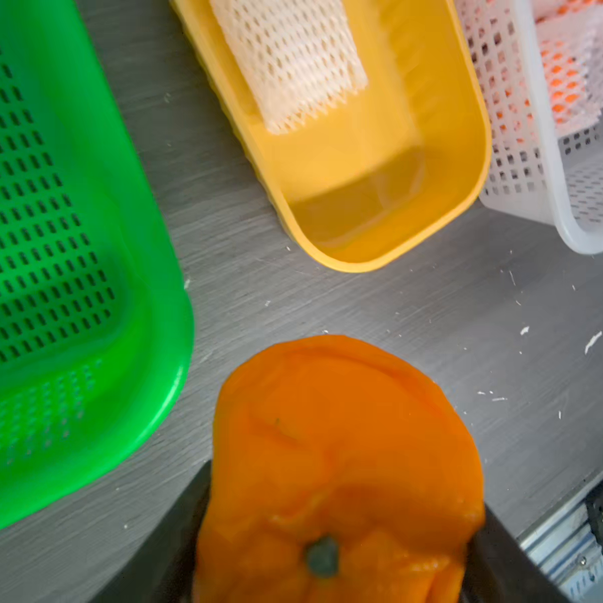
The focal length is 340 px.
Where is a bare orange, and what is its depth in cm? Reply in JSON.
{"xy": [342, 459], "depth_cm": 6.4}
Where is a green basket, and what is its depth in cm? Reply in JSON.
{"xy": [159, 360], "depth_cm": 14.9}
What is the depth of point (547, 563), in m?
0.39
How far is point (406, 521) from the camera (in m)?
0.06
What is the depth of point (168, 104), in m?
0.22
